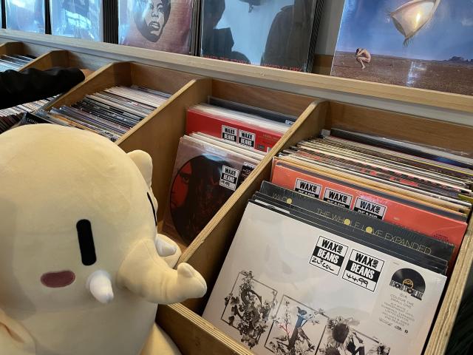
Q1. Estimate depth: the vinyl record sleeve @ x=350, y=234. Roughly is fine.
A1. 77 centimetres or so.

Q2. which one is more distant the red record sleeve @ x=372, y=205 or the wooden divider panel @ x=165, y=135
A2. The more distant is the wooden divider panel.

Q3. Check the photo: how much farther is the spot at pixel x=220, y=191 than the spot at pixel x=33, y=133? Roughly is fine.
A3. Around 39 centimetres deeper.

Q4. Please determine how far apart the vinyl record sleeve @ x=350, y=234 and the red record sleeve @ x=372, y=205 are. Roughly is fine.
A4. Looks like 6 centimetres.

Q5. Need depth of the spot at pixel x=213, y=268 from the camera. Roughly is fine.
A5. Its depth is about 85 centimetres.

